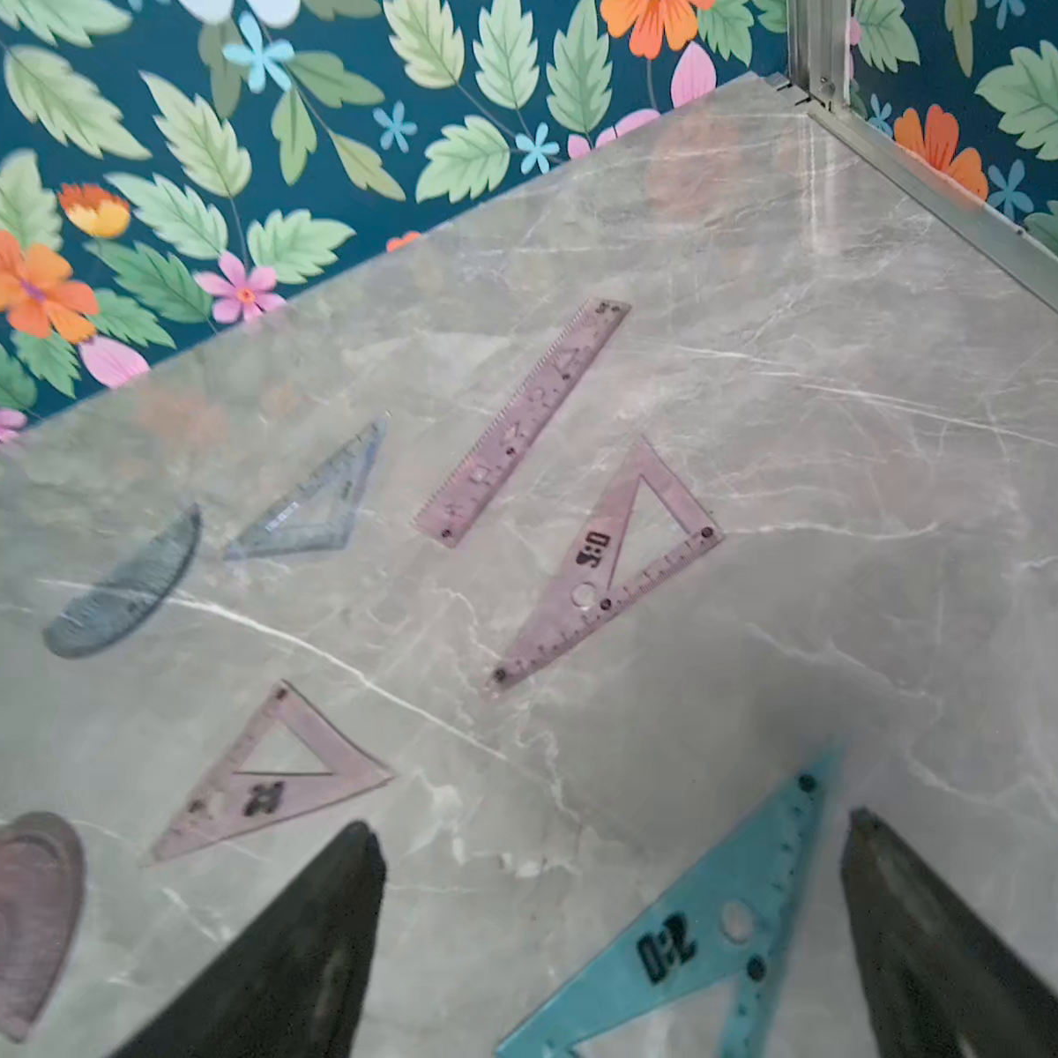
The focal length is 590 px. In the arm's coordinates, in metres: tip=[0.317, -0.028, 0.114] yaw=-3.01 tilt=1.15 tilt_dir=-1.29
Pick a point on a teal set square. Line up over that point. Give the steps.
Teal set square: at (775, 852)
Where the gripper would land: (712, 923)
Error right in the picture ≈ 0.021 m
Error up in the picture ≈ 0.016 m
Picture right, in the arm's axes = (cos(yaw), sin(yaw)) = (cos(-3.01), sin(-3.01)) = (-0.991, -0.131)
Picture up, in the arm's axes = (-sin(yaw), cos(yaw)) = (0.131, -0.991)
Move = error right * picture right + error up * picture up = 0.021 * (-0.991, -0.131) + 0.016 * (0.131, -0.991) = (-0.019, -0.019) m
New position = tip + move = (0.317, -0.028) + (-0.019, -0.019) = (0.298, -0.047) m
Distance to move = sqrt((-0.019)^2 + (-0.019)^2) = 0.027 m
Already lined up (within 0.02 m)? 0.027 >= 0.02, so no
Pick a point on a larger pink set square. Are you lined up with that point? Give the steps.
Larger pink set square: at (587, 573)
Where the gripper would land: (712, 923)
Error right in the picture ≈ -0.037 m
Error up in the picture ≈ 0.116 m
Picture right, in the arm's axes = (cos(yaw), sin(yaw)) = (cos(-3.01), sin(-3.01)) = (-0.991, -0.131)
Picture up, in the arm's axes = (-sin(yaw), cos(yaw)) = (0.131, -0.991)
Move = error right * picture right + error up * picture up = -0.037 * (-0.991, -0.131) + 0.116 * (0.131, -0.991) = (0.052, -0.110) m
New position = tip + move = (0.317, -0.028) + (0.052, -0.110) = (0.369, -0.138) m
Distance to move = sqrt(0.052^2 + (-0.110)^2) = 0.122 m
Lined up (within 0.02 m)? 0.122 >= 0.02, so no
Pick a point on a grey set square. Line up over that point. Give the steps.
Grey set square: at (294, 537)
Where the gripper would land: (712, 923)
Error right in the picture ≈ -0.202 m
Error up in the picture ≈ 0.166 m
Picture right, in the arm's axes = (cos(yaw), sin(yaw)) = (cos(-3.01), sin(-3.01)) = (-0.991, -0.131)
Picture up, in the arm's axes = (-sin(yaw), cos(yaw)) = (0.131, -0.991)
Move = error right * picture right + error up * picture up = -0.202 * (-0.991, -0.131) + 0.166 * (0.131, -0.991) = (0.222, -0.138) m
New position = tip + move = (0.317, -0.028) + (0.222, -0.138) = (0.539, -0.166) m
Distance to move = sqrt(0.222^2 + (-0.138)^2) = 0.261 m
Already lined up (within 0.02 m)? 0.261 >= 0.02, so no
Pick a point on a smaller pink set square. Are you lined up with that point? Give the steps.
Smaller pink set square: at (262, 796)
Where the gripper would land: (712, 923)
Error right in the picture ≈ -0.176 m
Error up in the picture ≈ 0.043 m
Picture right, in the arm's axes = (cos(yaw), sin(yaw)) = (cos(-3.01), sin(-3.01)) = (-0.991, -0.131)
Picture up, in the arm's axes = (-sin(yaw), cos(yaw)) = (0.131, -0.991)
Move = error right * picture right + error up * picture up = -0.176 * (-0.991, -0.131) + 0.043 * (0.131, -0.991) = (0.180, -0.020) m
New position = tip + move = (0.317, -0.028) + (0.180, -0.020) = (0.497, -0.048) m
Distance to move = sqrt(0.180^2 + (-0.020)^2) = 0.181 m
Lined up (within 0.02 m)? 0.181 >= 0.02, so no
